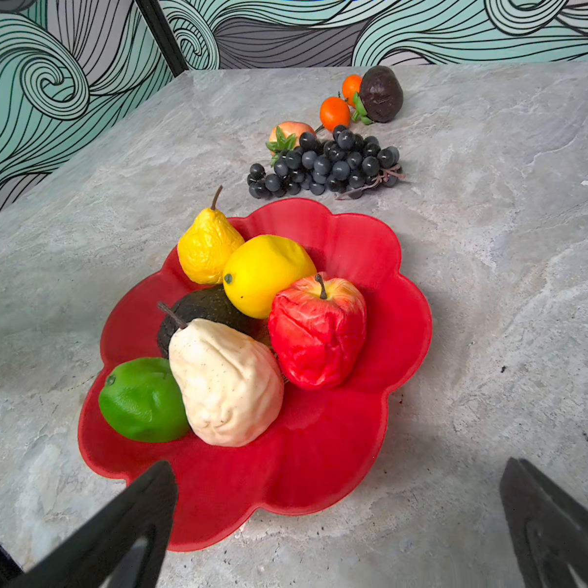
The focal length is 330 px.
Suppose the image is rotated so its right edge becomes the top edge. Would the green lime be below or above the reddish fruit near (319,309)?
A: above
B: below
B
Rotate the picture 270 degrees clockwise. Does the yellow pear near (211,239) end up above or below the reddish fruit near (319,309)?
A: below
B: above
A
